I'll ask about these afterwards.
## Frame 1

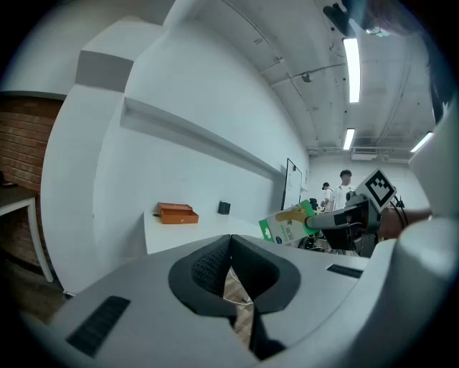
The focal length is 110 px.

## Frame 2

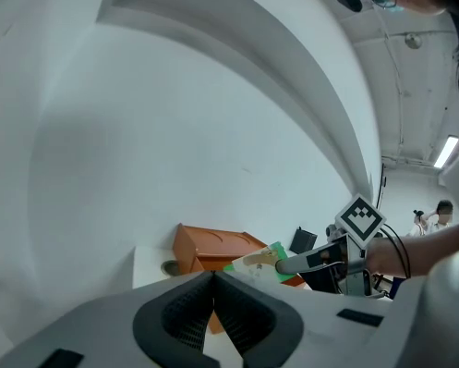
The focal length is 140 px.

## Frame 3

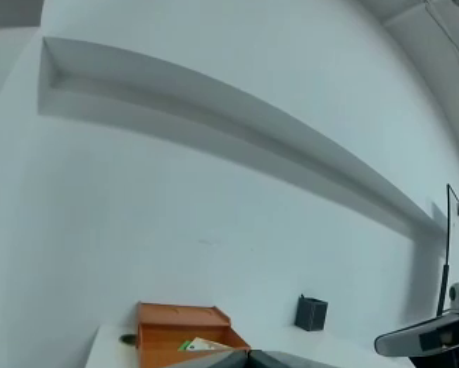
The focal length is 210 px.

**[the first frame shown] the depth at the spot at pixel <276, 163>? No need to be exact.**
6ft.

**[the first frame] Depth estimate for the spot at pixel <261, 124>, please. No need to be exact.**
5ft.

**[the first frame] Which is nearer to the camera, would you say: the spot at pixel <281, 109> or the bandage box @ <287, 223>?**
The bandage box @ <287, 223>.

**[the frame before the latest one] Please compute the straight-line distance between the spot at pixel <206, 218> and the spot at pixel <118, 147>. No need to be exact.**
1ft.

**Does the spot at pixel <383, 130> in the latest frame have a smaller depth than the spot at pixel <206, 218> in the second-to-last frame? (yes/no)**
No.

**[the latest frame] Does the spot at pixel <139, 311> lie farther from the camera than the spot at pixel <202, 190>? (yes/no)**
No.

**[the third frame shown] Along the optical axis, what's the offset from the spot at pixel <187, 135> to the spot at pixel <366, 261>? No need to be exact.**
1ft.

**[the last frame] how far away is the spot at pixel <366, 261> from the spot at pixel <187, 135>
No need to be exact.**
4ft.

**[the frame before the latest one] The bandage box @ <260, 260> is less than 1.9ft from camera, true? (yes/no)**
Yes.

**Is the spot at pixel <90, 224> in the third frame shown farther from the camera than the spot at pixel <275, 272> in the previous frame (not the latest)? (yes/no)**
Yes.

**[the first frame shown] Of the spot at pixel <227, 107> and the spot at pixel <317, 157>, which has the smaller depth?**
The spot at pixel <227, 107>.

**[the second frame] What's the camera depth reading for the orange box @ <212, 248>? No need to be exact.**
1ft.

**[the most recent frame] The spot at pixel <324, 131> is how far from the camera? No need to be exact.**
3ft.

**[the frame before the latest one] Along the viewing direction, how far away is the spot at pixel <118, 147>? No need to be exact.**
1ft.

